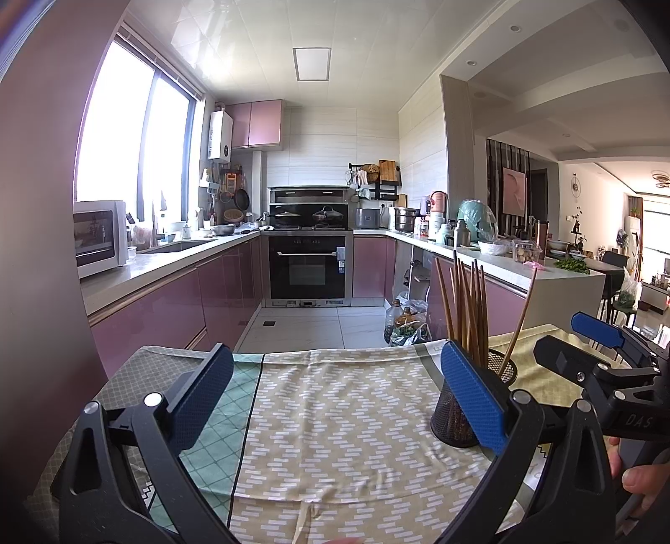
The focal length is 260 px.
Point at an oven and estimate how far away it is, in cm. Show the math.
Pixel: (308, 267)
Endpoints: (264, 268), (352, 268)
Apparent size = 352 − 264 = 88 px
Real size ≈ 88.0 cm
Distance from the camera = focal length × real size / apparent size = 260 × 88.0 / 88 = 260.0 cm
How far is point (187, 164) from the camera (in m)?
2.014
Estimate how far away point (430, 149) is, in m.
2.026
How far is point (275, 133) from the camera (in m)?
2.476
